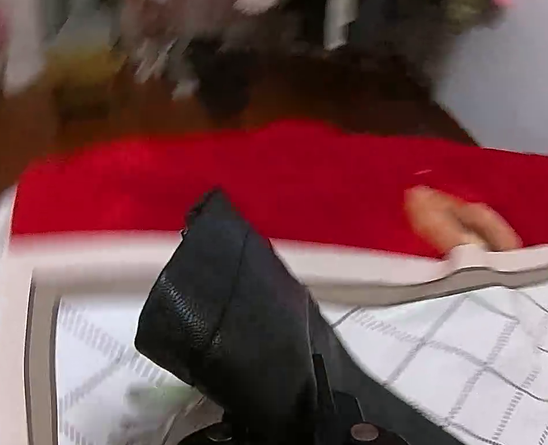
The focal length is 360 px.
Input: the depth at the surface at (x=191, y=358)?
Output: 0.076 metres
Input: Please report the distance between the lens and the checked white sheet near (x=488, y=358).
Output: 0.243 metres
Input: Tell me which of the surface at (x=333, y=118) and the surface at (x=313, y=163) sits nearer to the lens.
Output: the surface at (x=313, y=163)
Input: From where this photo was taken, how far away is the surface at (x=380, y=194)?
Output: 0.315 metres
